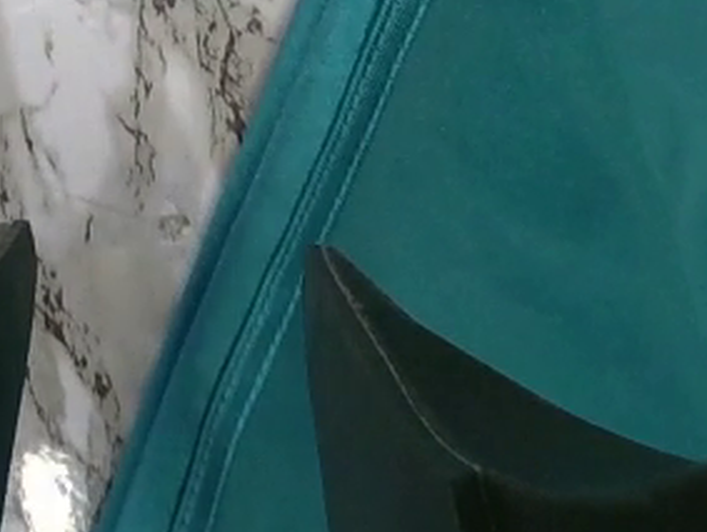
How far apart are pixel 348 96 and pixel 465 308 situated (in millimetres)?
49

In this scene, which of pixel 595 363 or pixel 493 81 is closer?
pixel 493 81

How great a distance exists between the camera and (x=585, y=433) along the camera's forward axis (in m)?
0.08

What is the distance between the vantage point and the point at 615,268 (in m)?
0.21

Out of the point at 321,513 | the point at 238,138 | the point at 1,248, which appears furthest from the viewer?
the point at 321,513

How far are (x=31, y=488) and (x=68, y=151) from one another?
0.211 feet

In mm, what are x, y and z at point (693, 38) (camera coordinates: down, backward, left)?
(-46, -203, -67)

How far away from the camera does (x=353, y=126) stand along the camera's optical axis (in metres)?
0.18

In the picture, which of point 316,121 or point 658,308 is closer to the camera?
point 316,121

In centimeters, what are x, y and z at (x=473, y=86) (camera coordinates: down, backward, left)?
(-3.5, -19.0, -2.3)

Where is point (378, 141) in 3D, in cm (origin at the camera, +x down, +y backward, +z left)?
(-2.4, -18.7, -0.4)

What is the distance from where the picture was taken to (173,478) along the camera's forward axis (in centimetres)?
19.0

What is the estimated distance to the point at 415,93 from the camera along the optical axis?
0.19 m

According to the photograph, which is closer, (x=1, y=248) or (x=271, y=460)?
(x=1, y=248)

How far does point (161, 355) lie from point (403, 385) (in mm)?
101

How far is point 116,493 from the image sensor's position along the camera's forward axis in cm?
18.8

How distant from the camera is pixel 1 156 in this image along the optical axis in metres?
0.17

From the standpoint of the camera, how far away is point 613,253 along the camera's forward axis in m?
0.21

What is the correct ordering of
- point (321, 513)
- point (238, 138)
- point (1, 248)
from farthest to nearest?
1. point (321, 513)
2. point (238, 138)
3. point (1, 248)

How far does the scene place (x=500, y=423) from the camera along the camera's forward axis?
0.279 ft

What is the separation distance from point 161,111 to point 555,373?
0.10 metres

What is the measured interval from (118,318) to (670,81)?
0.12m
